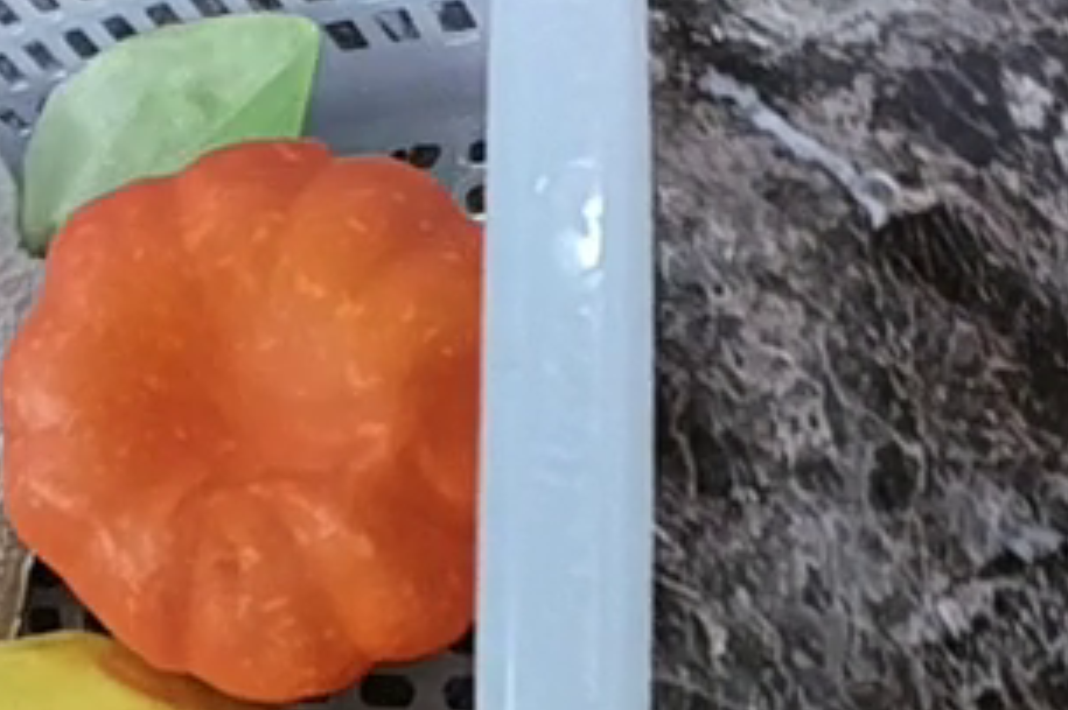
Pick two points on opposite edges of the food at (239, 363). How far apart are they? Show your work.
Actual span ≈ 7.0 cm
Endpoints: (239, 148), (239, 694)
Apparent span = 694 − 148 = 546 px
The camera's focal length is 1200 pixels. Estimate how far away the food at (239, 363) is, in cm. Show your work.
Distance = focal length × actual span / apparent span = 1200 × 7.0 / 546 = 15.4 cm
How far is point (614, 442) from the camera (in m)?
0.08
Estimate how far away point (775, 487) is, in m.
0.19
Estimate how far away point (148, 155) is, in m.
0.18
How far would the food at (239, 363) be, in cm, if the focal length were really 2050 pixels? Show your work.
Distance = focal length × actual span / apparent span = 2050 × 7.0 / 546 = 26.3 cm
